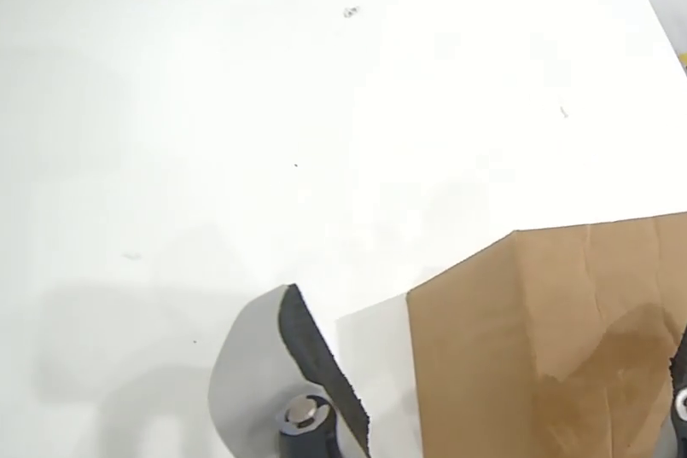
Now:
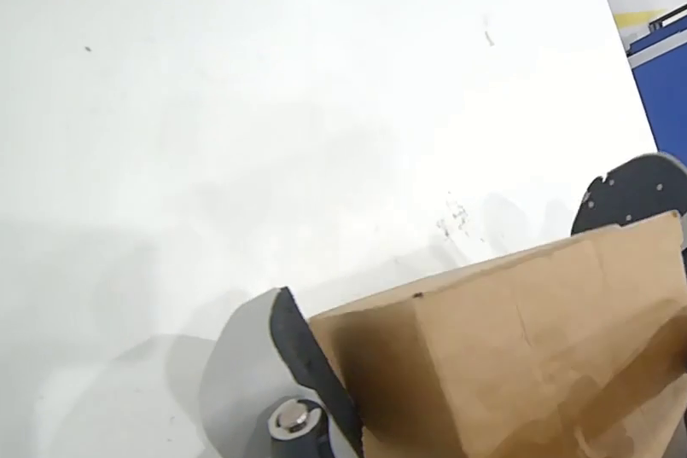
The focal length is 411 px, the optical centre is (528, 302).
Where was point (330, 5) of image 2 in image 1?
[438, 119]
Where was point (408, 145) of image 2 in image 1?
[496, 214]
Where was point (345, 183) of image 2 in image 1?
[450, 248]
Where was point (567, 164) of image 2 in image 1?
[637, 211]
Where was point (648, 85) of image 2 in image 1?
out of view
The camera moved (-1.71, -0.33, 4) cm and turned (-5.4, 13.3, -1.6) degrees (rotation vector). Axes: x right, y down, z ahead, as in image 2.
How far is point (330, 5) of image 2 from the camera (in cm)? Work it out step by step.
Same point in image 1: (438, 119)
Lens distortion: too large to triangulate
Depth ≈ 16.5 cm
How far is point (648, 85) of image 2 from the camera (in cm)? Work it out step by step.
Same point in image 1: out of view, so can't triangulate
Depth ≈ 95.5 cm
